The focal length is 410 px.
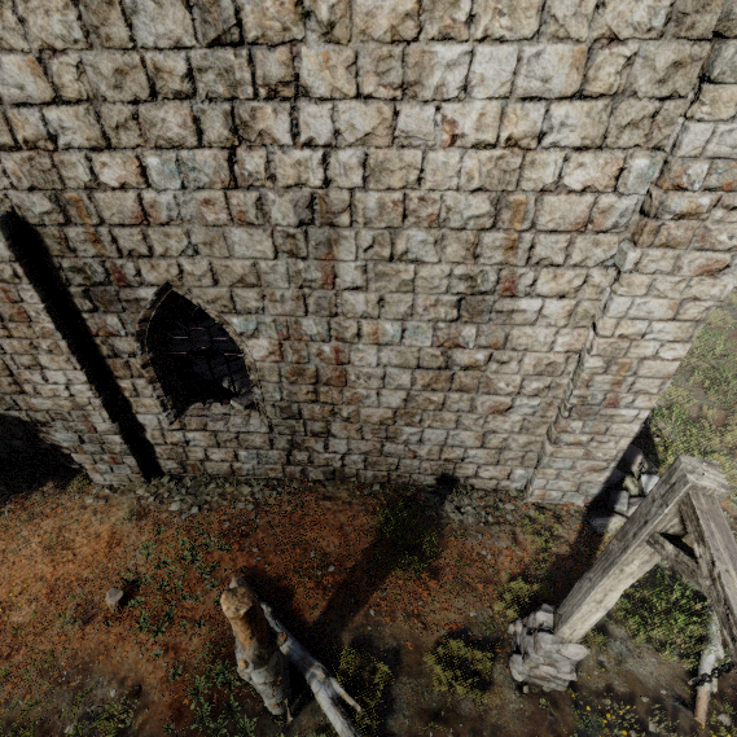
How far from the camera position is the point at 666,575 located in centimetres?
737

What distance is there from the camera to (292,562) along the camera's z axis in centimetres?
771

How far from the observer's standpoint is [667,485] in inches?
142

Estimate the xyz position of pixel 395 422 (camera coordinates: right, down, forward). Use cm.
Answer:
(50, 102, 781)

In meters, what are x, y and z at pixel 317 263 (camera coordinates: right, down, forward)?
(-0.72, -1.47, 5.80)

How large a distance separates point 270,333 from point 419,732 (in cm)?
620

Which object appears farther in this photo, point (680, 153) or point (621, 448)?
point (621, 448)

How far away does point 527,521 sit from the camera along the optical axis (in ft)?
26.6

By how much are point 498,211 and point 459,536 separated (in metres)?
5.82

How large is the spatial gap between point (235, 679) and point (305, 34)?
8.60 metres

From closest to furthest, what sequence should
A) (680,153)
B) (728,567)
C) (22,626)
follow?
(728,567), (680,153), (22,626)

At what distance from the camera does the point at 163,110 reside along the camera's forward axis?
4.64 m

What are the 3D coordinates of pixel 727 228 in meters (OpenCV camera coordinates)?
(4.12, -1.61, 4.89)

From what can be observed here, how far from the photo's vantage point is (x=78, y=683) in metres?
6.36

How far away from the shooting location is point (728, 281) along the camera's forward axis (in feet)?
17.4

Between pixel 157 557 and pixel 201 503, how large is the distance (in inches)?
50.6

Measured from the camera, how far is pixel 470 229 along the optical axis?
17.6ft

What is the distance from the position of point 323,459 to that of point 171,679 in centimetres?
429

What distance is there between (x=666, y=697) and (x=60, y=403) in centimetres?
1087

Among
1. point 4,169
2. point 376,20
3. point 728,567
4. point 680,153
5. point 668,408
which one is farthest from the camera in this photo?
point 668,408

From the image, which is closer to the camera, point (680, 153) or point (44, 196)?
point (680, 153)

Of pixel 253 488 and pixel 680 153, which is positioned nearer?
pixel 680 153

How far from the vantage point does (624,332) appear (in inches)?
231
